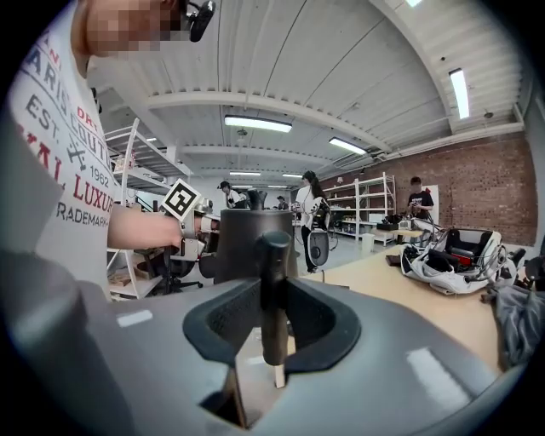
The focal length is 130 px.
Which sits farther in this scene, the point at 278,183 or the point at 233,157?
the point at 278,183

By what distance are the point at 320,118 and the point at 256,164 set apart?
2.946 meters

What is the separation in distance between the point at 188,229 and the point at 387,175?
184.05 inches

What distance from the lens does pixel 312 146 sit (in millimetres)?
3436

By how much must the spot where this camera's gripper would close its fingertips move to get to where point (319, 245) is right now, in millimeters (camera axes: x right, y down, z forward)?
(559, 313, 1402)

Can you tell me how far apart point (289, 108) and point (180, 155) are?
11.304ft

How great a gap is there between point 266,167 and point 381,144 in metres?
3.854

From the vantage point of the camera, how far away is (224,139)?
2.910 m

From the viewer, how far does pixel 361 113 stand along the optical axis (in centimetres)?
181.4

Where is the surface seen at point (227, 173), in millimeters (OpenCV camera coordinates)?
(-1816, -1648, 4675)

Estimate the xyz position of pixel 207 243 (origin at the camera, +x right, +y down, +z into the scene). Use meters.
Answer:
(-0.145, 0.059, 0.256)

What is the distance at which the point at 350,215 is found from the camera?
13.447 feet

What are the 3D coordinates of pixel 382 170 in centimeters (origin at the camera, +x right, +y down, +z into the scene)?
(331.9, -139.0, 315.2)

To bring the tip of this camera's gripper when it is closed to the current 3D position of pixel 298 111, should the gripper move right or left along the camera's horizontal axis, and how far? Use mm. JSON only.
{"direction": "right", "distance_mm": 412}

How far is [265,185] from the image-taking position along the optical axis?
4846 mm

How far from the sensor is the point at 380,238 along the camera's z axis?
2940mm

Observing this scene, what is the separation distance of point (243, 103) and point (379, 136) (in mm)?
3266

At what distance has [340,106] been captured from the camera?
1754 mm

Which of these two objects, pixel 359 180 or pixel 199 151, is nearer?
pixel 199 151

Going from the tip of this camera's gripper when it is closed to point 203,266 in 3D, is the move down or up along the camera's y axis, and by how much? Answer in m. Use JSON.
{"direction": "down", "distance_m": 0.464}

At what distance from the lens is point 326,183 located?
518.3 cm

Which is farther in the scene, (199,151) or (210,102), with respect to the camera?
(199,151)

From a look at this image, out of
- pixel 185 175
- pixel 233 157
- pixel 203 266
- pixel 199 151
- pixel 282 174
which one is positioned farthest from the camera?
pixel 282 174

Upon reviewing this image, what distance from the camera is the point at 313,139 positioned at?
299.6cm

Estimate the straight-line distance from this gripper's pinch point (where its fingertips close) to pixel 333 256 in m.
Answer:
2.854

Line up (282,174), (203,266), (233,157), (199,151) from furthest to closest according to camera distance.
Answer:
(282,174)
(233,157)
(199,151)
(203,266)

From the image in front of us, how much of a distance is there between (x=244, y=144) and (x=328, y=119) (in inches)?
87.92
